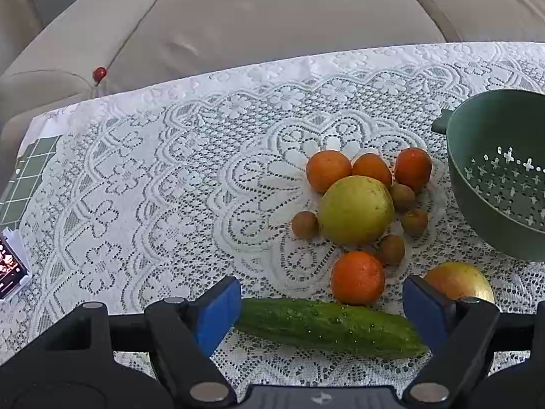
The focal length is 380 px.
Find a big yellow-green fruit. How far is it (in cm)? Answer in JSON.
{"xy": [355, 210], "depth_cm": 31.7}
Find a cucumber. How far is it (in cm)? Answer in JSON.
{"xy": [330, 327], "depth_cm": 26.8}
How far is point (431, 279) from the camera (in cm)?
27.2
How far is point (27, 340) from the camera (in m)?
0.300
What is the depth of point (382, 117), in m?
0.475
